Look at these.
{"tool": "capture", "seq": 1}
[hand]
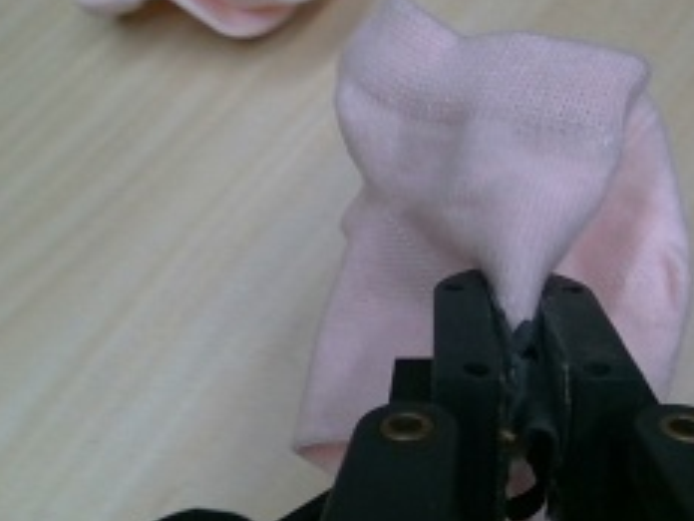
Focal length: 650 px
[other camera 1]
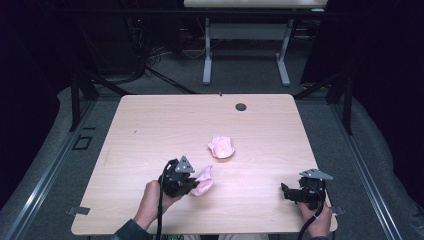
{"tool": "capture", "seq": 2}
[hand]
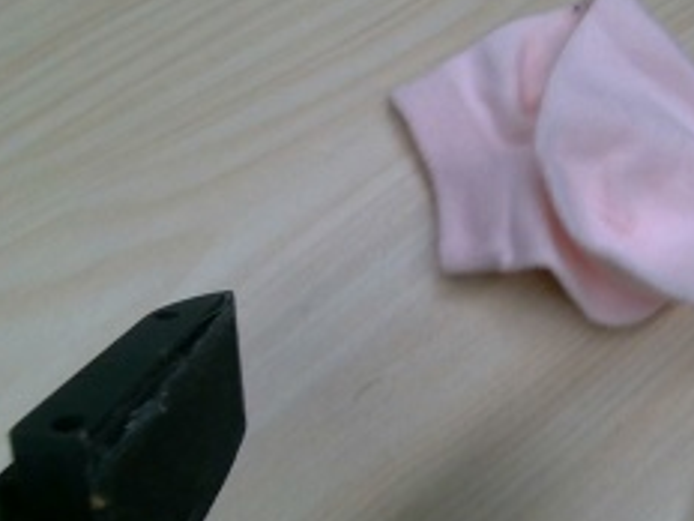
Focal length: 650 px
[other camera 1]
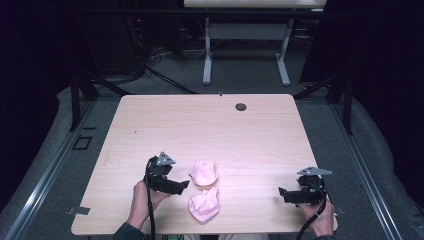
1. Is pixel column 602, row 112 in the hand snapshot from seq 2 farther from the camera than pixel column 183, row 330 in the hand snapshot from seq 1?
no
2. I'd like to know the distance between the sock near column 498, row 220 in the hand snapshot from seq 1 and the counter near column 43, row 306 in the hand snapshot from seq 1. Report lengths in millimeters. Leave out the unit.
153
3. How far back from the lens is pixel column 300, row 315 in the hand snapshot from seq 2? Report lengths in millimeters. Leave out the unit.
169
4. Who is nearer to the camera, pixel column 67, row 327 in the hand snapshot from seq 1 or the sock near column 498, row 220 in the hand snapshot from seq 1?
sock near column 498, row 220 in the hand snapshot from seq 1
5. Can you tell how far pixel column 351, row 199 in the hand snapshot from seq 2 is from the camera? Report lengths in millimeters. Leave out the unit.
182
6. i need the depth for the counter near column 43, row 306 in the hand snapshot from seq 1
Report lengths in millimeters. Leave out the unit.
205
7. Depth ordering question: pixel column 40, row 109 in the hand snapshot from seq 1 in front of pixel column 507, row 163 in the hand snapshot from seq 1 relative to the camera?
no
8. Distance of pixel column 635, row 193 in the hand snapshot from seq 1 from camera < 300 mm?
yes
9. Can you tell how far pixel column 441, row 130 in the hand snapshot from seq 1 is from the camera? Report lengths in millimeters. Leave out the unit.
116
